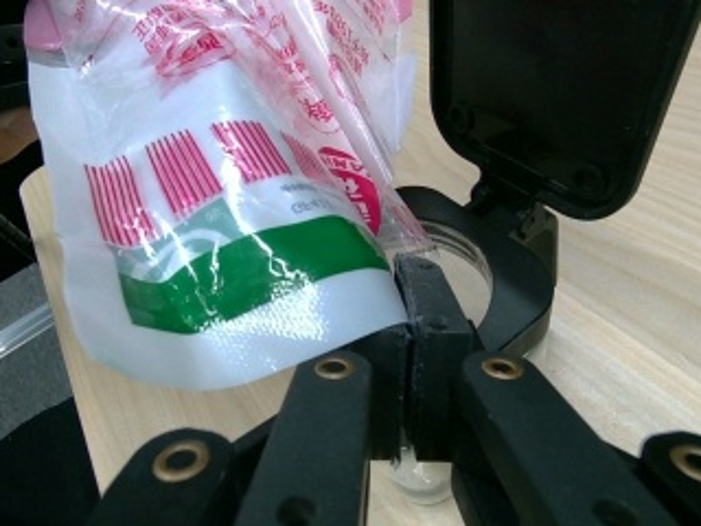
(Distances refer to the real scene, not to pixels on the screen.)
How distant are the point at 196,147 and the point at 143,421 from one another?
0.632ft

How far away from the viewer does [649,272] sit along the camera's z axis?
21.9 cm

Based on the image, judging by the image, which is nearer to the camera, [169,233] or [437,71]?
[169,233]

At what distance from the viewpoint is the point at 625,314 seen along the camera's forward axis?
20.9cm

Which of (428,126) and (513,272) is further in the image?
(428,126)

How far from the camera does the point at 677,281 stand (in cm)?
21.3

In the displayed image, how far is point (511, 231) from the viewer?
15.1 cm

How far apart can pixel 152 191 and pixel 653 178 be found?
0.851 ft

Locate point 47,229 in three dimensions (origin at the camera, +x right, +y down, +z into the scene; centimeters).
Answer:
(-24.2, -2.7, 37.5)

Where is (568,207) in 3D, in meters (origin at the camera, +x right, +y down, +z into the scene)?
(0.062, -0.016, 0.136)

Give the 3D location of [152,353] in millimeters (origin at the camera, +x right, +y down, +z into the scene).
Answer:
(-42, 19, 101)

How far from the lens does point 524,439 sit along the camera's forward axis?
0.187ft

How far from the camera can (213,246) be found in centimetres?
8.6

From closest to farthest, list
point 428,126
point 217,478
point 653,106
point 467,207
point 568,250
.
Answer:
1. point 217,478
2. point 653,106
3. point 467,207
4. point 568,250
5. point 428,126

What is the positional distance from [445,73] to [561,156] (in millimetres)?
49

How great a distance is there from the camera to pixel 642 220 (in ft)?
0.782

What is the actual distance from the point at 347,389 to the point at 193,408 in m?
0.193

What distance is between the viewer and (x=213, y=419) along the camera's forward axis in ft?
0.749

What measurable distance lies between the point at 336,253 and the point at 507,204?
3.48 inches

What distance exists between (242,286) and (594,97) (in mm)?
95

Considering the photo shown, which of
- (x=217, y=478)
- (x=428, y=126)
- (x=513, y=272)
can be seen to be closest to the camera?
(x=217, y=478)

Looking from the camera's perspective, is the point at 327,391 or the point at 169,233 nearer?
the point at 327,391

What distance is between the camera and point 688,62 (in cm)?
30.8
